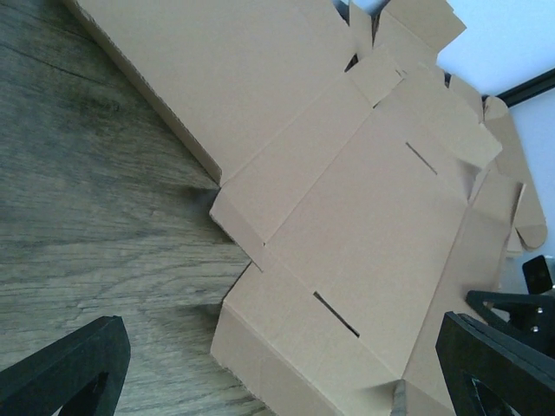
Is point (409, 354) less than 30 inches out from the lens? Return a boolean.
True
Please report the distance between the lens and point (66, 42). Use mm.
226 millimeters, roughly.
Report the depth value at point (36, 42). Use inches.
8.4 inches.
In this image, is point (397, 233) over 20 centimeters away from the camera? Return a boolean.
True
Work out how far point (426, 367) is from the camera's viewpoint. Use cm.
32.0 centimeters, roughly.
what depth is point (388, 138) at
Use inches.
About 16.6 inches.
